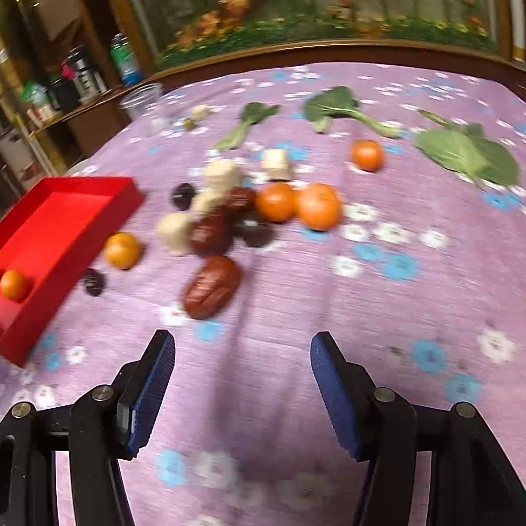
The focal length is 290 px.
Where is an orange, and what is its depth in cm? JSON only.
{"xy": [318, 207], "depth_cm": 20.8}
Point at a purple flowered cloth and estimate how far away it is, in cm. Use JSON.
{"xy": [490, 297], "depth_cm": 14.5}
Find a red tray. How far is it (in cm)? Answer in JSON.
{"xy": [58, 226], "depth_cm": 34.0}
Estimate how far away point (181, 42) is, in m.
1.168
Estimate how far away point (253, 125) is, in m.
0.393
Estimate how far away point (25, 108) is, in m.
1.467
